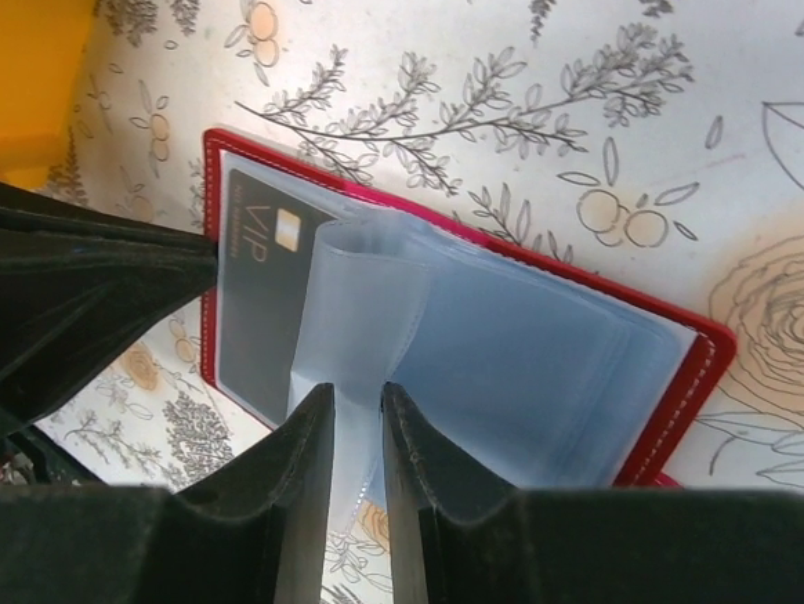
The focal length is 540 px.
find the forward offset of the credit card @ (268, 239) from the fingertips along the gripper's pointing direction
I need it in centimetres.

I'd say 4.7 cm.

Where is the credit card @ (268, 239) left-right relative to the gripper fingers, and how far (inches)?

Should be 1.1 in left.

